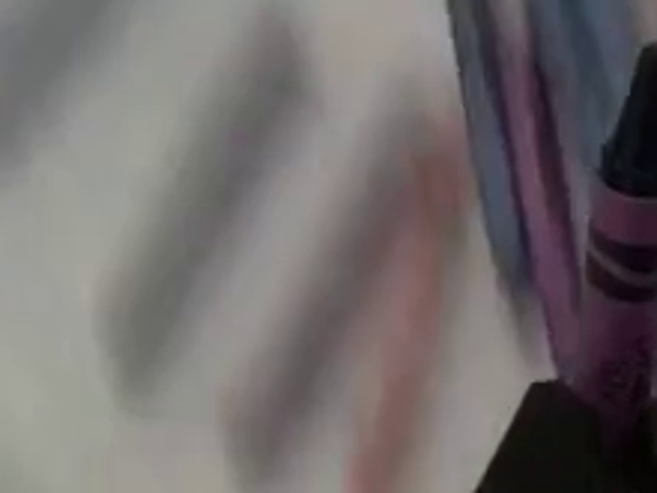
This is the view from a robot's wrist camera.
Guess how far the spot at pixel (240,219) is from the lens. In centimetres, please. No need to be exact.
24cm
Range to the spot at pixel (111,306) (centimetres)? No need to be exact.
25cm
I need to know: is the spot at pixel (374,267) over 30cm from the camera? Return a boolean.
false
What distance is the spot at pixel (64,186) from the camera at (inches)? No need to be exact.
11in
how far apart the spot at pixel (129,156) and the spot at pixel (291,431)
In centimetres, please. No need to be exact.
9cm
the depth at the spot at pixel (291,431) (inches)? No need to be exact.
9in
